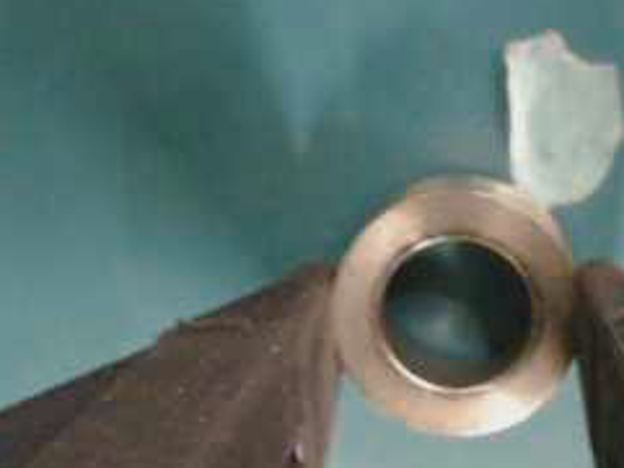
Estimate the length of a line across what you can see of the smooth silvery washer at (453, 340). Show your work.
Actual size ~ 2.6 cm
Endpoints: (453, 177), (453, 433)
Apparent size = 433 - 177 = 256 px
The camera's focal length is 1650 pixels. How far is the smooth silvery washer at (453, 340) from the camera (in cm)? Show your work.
Distance from the camera = focal length * actual size / apparent size = 1650 * 2.6 / 256 = 16.8 cm
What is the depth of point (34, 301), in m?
0.164
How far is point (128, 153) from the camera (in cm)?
16.1
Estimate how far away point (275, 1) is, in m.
0.159
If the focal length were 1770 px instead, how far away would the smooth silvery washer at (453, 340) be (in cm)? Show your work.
Distance from the camera = focal length * actual size / apparent size = 1770 * 2.6 / 256 = 18.0 cm
